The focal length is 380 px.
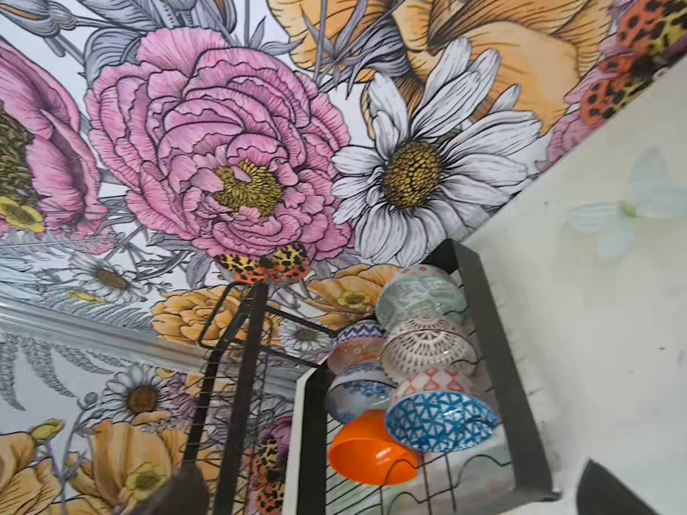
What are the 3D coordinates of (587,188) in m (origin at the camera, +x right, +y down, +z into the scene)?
(0.279, -0.073, 0.399)

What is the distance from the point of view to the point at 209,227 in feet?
2.011

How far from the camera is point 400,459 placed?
477 millimetres

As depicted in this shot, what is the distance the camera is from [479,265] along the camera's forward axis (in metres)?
0.452

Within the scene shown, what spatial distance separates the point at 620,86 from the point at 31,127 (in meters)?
0.697

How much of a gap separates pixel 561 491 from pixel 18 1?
663mm

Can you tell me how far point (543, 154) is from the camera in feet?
1.548

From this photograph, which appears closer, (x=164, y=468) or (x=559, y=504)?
(x=559, y=504)

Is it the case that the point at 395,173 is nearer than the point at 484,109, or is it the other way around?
the point at 484,109

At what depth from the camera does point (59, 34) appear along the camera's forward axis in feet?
1.395

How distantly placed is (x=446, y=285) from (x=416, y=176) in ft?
0.492

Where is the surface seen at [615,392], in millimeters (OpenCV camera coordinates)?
(241, 112, 303)

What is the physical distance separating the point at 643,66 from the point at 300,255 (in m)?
0.520

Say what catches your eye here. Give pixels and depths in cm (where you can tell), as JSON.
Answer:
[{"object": "dark blue geometric bowl", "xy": [438, 420], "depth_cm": 40.2}, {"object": "plain orange bowl", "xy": [368, 449]}]

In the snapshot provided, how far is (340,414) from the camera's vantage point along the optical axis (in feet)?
1.729

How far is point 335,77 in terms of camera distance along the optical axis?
0.426 m

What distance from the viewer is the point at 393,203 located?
21.62 inches

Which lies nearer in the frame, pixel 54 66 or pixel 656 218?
pixel 656 218
